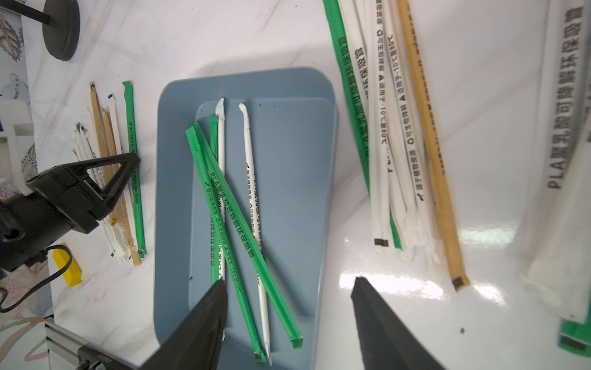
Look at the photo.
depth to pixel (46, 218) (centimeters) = 20.4
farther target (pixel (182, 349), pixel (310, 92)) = pixel (310, 92)
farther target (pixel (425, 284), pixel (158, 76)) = pixel (158, 76)
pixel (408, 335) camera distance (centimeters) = 6.5
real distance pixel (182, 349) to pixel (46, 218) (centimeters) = 25.4
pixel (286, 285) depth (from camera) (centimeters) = 19.9
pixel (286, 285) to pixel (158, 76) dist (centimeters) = 29.5
